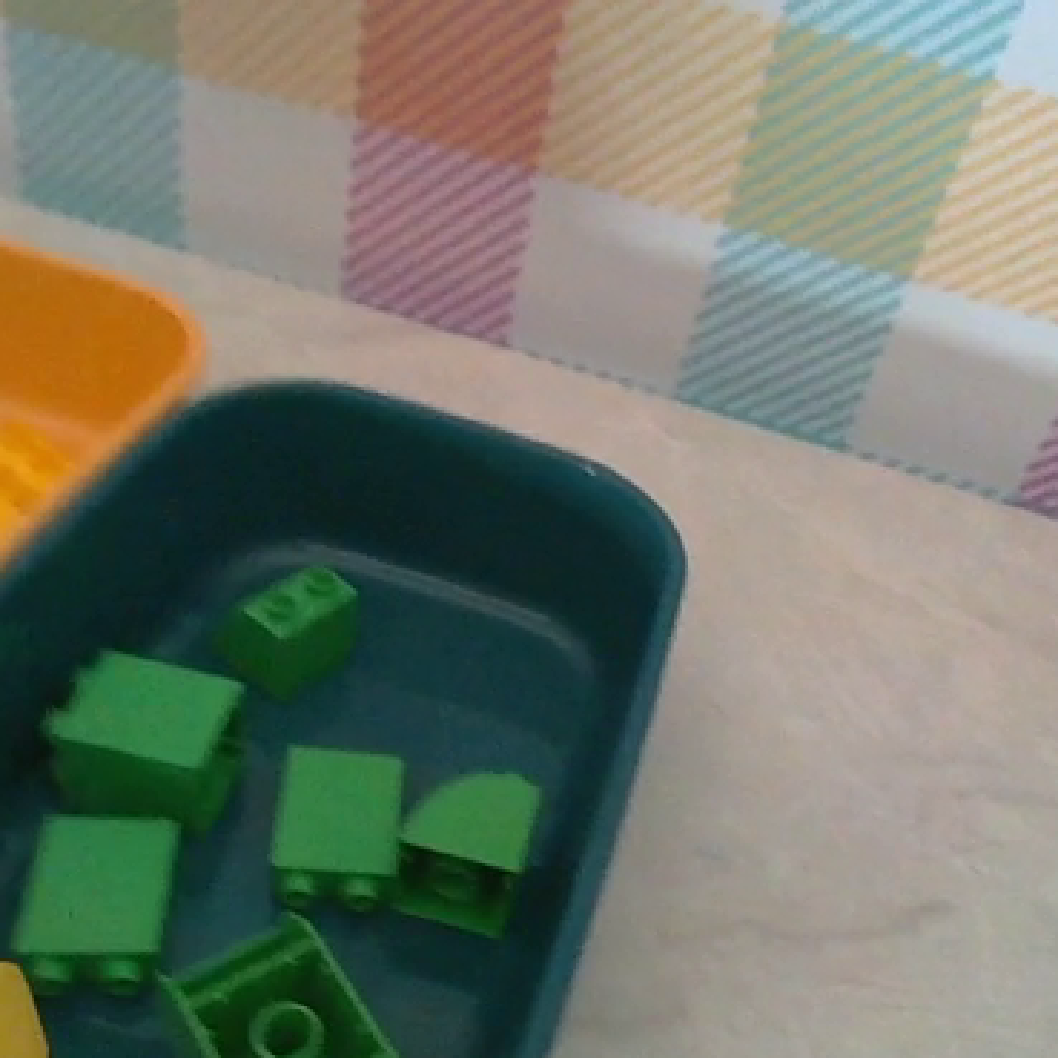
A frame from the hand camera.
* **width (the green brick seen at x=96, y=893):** 34 mm.
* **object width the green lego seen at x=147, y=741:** 51 mm.
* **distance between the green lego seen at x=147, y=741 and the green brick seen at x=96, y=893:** 39 mm.
